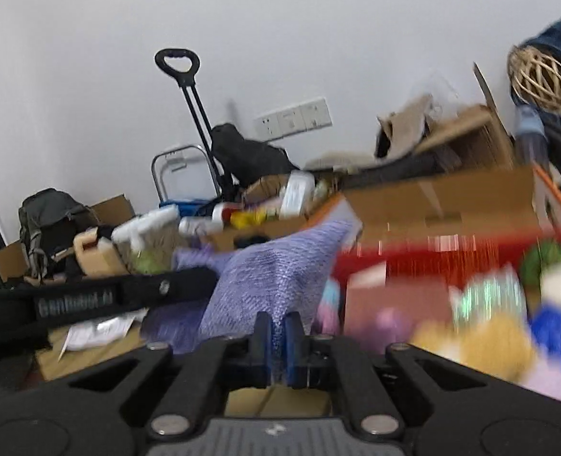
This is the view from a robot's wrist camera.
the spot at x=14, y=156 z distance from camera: 1474 mm
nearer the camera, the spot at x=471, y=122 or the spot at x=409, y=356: The spot at x=409, y=356
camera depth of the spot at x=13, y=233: 1476 mm
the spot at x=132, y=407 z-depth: 63 mm
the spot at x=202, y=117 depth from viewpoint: 1019 mm
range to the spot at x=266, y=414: 271 mm
